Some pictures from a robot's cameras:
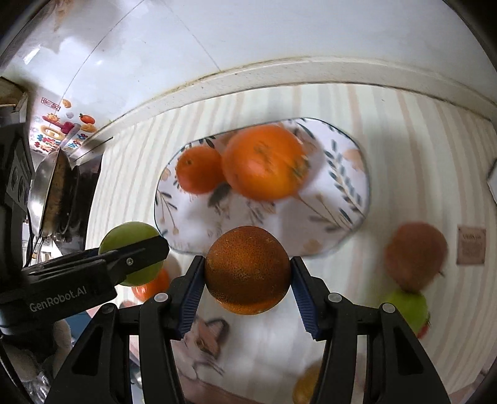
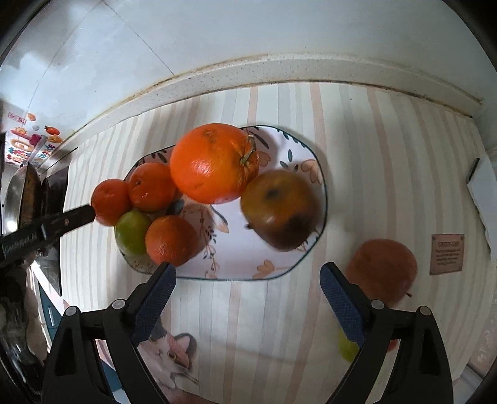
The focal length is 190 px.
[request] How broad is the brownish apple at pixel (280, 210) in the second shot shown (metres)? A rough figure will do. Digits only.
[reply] 0.06
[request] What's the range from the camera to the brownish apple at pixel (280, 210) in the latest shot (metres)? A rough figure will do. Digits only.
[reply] 0.13
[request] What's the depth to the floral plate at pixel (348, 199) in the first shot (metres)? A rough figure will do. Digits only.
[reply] 0.18
